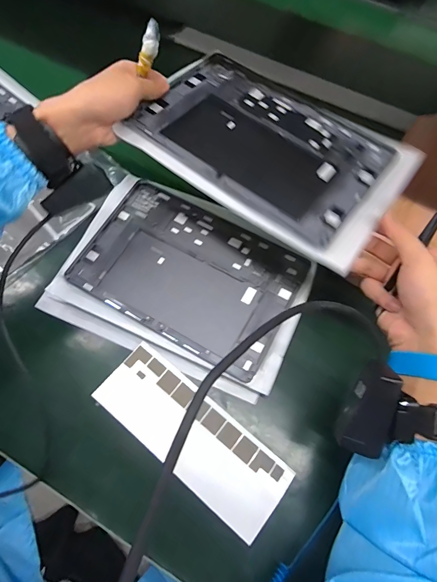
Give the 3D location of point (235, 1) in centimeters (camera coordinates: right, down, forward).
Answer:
(5.2, -91.0, 107.6)

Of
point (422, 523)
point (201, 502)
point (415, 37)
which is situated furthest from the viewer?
point (415, 37)

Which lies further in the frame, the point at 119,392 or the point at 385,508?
the point at 119,392

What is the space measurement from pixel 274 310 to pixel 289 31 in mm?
1185

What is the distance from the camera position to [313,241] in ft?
1.04

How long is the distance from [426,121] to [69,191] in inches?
21.67

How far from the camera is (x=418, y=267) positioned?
0.28 m

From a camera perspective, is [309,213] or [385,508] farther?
[309,213]

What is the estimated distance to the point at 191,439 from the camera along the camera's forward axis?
0.37 meters

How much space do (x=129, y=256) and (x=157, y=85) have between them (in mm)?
195

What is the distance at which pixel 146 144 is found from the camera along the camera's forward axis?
1.190 feet

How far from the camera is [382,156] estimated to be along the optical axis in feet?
1.23

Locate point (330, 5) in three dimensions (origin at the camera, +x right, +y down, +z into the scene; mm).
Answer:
(255, -650, 779)

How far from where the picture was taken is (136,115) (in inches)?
14.62

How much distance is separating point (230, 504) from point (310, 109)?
1.459 ft

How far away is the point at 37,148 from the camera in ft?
1.03

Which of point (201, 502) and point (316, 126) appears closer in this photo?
point (201, 502)

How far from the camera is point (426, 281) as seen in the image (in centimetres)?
27.7

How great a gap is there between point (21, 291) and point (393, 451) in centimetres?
43.8

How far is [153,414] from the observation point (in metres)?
0.38

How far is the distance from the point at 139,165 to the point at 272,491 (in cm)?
47.6

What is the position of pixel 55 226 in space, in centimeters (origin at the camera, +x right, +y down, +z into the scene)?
(-21.6, -8.5, 45.5)

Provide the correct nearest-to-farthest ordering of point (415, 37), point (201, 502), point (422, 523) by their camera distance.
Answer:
point (422, 523) < point (201, 502) < point (415, 37)
